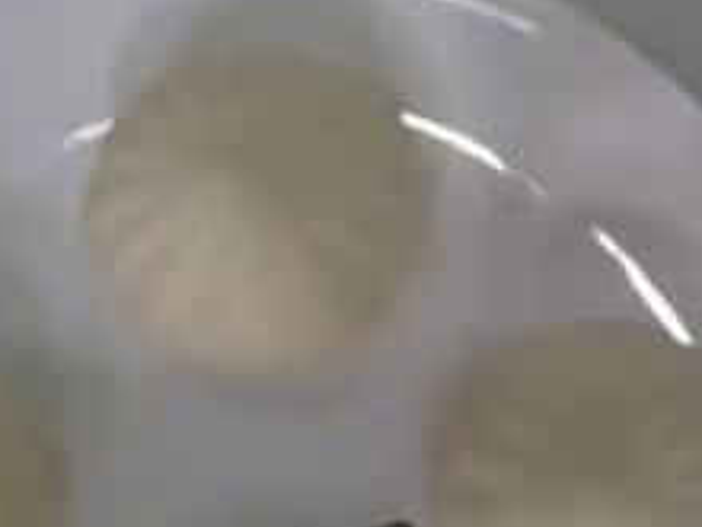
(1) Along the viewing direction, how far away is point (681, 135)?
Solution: Somewhere near 268 mm.
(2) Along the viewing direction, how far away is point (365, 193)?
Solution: Somewhere near 287 mm.
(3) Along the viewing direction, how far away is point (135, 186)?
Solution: Somewhere near 290 mm.
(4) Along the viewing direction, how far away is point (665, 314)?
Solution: Somewhere near 273 mm.
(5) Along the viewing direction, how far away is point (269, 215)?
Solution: Somewhere near 287 mm.
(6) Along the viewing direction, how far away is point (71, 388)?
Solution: Somewhere near 290 mm.
